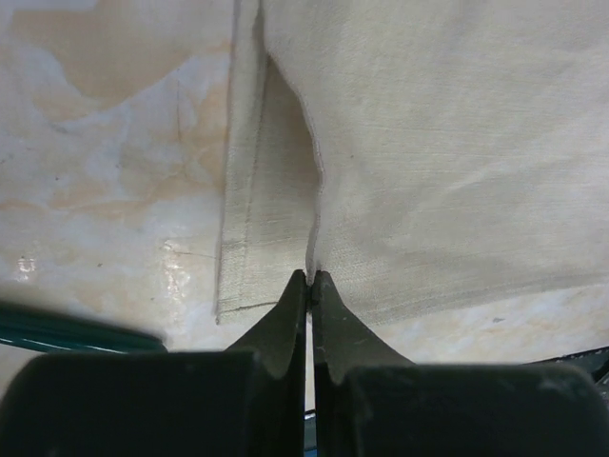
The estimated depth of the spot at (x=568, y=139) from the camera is 18.8 cm.
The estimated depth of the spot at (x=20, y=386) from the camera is 3.3 cm.
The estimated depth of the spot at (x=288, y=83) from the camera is 13.3 cm.
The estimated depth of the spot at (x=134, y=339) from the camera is 18.8 cm.
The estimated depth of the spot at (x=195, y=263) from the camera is 17.3 cm.
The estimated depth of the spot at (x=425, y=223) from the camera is 20.0 cm.
